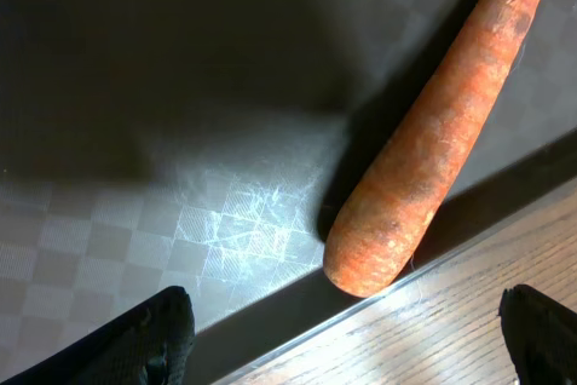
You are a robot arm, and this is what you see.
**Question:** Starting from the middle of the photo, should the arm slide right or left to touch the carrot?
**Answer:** right

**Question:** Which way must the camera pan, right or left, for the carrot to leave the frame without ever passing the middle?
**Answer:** left

